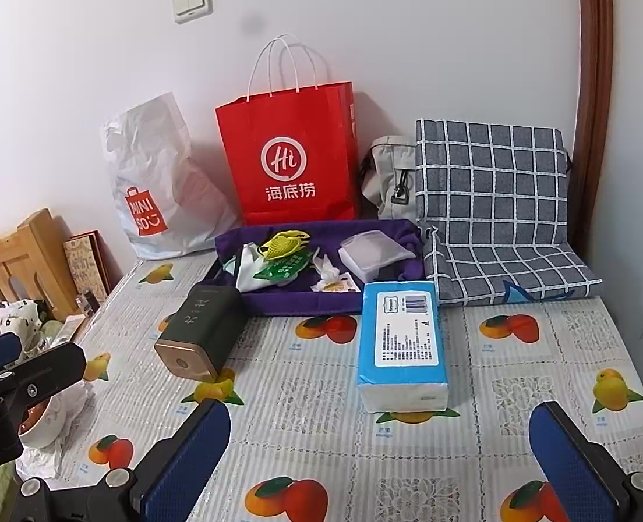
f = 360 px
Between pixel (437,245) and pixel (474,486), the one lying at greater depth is pixel (437,245).
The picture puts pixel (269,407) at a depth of 388 millimeters.
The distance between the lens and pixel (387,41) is 595 millimeters.
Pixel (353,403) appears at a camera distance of 377 millimeters.
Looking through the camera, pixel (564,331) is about 392 millimeters away.
